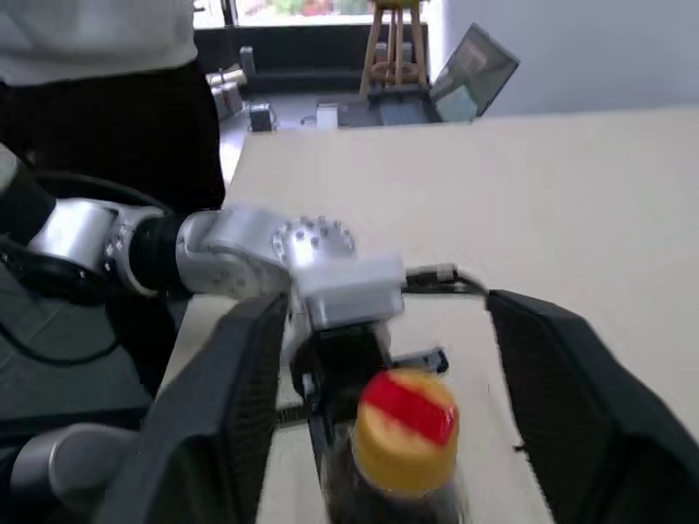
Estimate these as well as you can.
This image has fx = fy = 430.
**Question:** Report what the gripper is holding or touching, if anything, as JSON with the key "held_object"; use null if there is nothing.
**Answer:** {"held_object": null}

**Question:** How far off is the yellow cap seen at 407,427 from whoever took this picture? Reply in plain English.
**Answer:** Close to 11.9 cm.

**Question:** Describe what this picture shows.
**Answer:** A camera view over a pale table shows a silver robotic arm, a container with a yellow and red top between two dark gripper fingers, and a person standing at the left.

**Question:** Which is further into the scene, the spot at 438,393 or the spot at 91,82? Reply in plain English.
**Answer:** It would be the spot at 91,82.

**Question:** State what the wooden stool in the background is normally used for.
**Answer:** It is normally used for sitting on.

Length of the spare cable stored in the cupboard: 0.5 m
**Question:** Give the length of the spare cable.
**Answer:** 0.5 m

